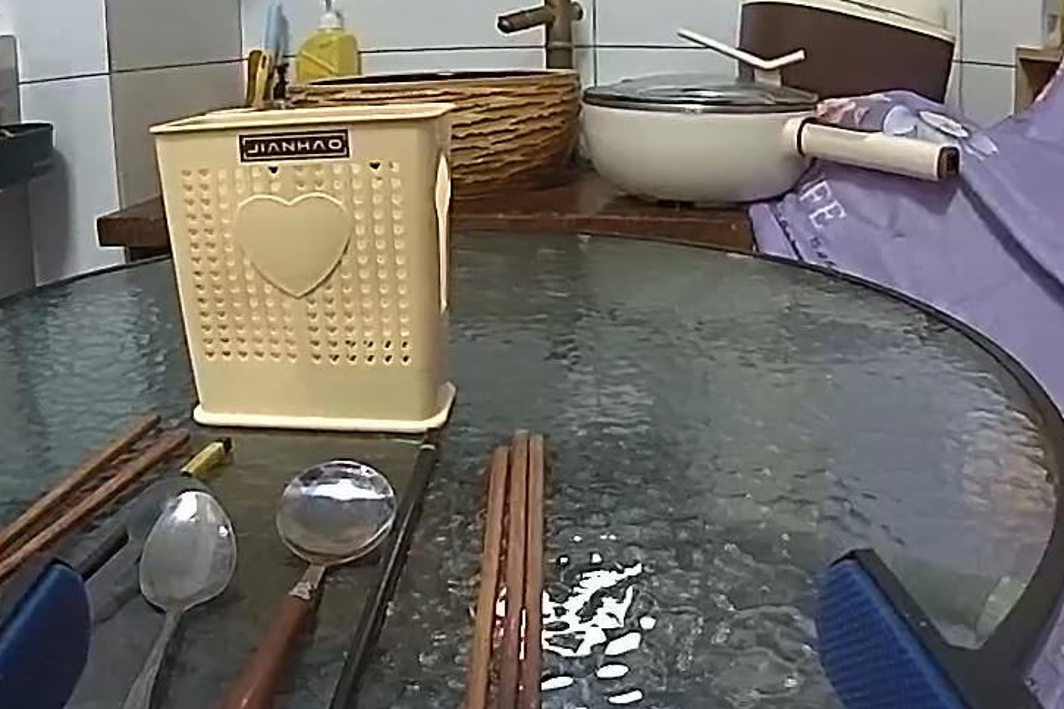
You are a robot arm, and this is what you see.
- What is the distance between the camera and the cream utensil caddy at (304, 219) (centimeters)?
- Roughly 41.7 cm from the viewpoint.
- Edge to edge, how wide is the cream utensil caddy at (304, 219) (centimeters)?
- roughly 13.5 cm
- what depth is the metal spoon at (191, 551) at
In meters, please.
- About 0.307 m.
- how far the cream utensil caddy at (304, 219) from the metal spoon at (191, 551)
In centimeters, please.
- Looks like 17.0 cm.
